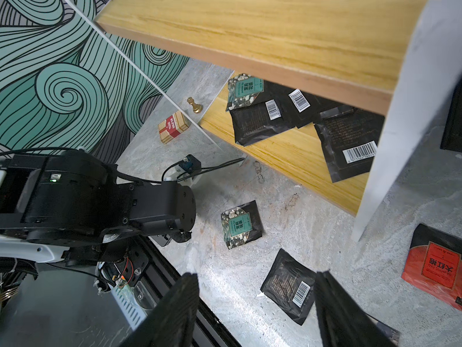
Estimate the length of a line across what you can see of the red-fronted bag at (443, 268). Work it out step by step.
Physical span ≈ 8.7 cm
Edges: (433, 295), (455, 237)
Span in pixels = √((455 − 433)² + (295 − 237)²) = 62 px
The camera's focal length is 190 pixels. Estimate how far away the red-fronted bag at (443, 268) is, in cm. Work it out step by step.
Depth = focal length × physical span ÷ span in pixels = 190 × 8.7 ÷ 62 = 26.7 cm
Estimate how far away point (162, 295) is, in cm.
42.4
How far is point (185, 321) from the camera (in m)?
0.087
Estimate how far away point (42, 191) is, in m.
0.178
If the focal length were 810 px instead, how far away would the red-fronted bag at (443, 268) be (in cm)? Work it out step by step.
Depth = focal length × physical span ÷ span in pixels = 810 × 8.7 ÷ 62 = 113.7 cm
